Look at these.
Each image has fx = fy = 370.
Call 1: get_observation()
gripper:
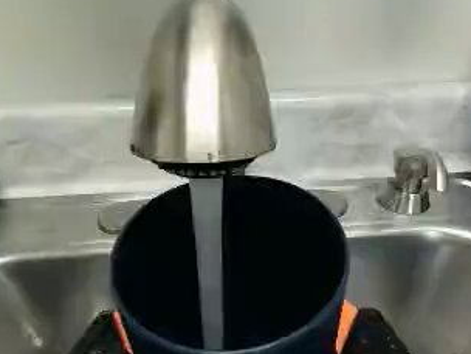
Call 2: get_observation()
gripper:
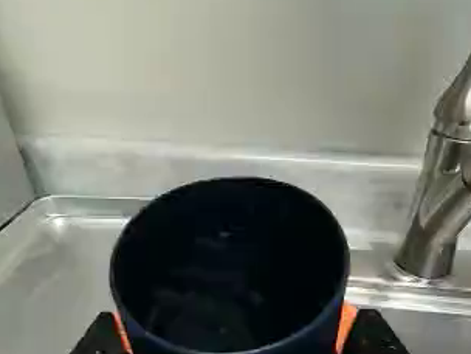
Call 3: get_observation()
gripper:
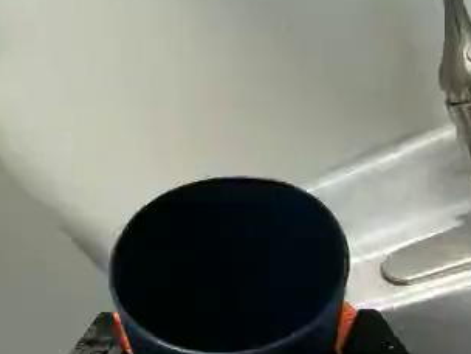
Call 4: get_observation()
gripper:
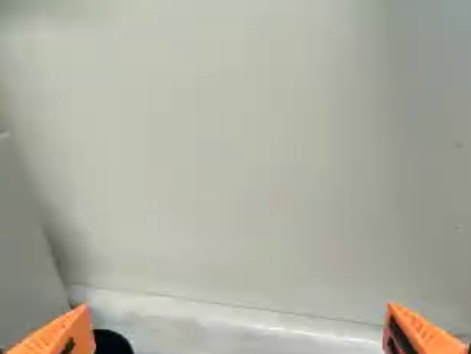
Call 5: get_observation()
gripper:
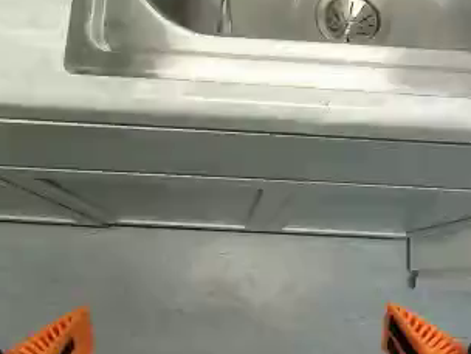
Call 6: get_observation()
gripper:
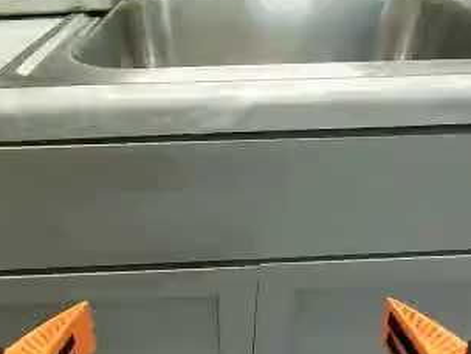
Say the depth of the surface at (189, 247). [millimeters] 406 millimeters
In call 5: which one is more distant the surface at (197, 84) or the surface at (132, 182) the surface at (132, 182)
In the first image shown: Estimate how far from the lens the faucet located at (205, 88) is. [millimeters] 125 millimeters
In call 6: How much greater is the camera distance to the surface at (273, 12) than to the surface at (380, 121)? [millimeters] 401 millimeters
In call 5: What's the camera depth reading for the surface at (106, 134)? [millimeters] 362 millimeters
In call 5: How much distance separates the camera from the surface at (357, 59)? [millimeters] 332 millimeters
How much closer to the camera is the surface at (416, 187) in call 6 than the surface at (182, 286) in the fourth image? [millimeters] 61 millimeters
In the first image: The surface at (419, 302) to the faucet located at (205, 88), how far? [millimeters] 372 millimeters
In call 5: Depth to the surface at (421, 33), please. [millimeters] 592 millimeters
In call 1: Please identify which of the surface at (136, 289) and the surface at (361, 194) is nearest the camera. the surface at (136, 289)
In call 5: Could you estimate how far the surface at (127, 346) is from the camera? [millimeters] 1046 millimeters
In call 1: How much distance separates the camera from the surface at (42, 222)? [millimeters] 389 millimeters
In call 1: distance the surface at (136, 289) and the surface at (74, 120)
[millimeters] 346 millimeters
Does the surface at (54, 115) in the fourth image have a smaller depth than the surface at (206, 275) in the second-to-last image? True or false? true
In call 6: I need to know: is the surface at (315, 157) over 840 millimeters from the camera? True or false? false
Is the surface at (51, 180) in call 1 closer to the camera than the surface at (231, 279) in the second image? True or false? false
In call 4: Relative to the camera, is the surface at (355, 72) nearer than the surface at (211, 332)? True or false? true
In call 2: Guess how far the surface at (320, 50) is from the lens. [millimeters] 421 millimeters
